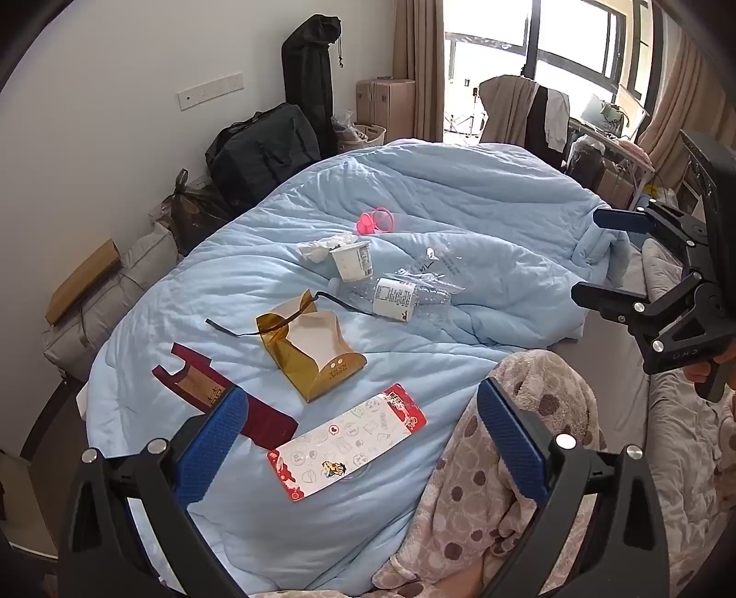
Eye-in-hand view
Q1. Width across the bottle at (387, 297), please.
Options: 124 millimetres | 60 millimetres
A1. 60 millimetres

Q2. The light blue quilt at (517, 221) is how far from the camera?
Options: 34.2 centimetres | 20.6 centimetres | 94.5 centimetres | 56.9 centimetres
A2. 56.9 centimetres

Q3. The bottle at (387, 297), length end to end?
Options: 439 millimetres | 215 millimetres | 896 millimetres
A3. 215 millimetres

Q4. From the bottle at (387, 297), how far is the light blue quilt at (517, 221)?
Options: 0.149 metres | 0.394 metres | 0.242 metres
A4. 0.394 metres

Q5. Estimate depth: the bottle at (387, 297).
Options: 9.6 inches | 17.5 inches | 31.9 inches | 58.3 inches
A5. 17.5 inches

